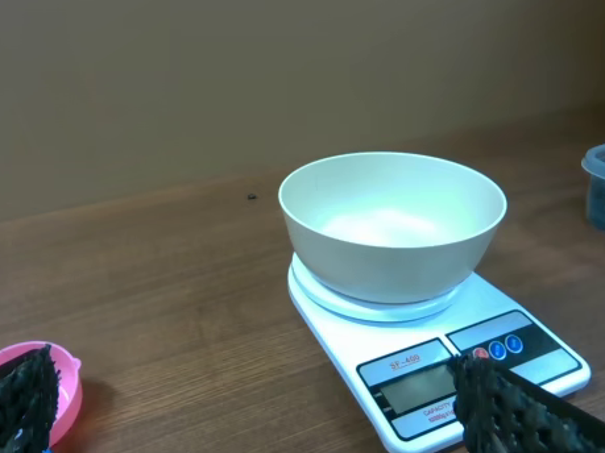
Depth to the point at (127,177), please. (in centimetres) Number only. 58
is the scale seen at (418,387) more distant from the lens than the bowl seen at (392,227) no
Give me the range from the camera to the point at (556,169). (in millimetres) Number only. 620
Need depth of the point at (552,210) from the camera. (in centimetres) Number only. 52
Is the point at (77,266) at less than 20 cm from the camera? no
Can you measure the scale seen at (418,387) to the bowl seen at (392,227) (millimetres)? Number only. 162
